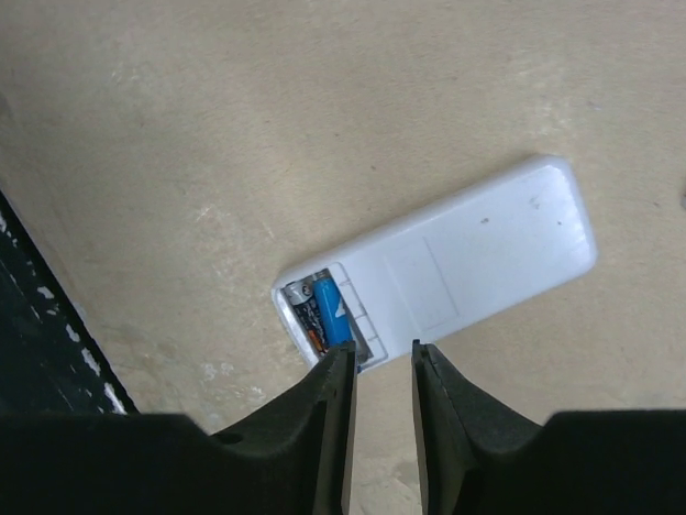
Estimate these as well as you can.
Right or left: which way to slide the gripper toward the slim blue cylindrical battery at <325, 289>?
Left.
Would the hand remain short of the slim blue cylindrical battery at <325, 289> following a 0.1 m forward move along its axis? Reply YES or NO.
NO.
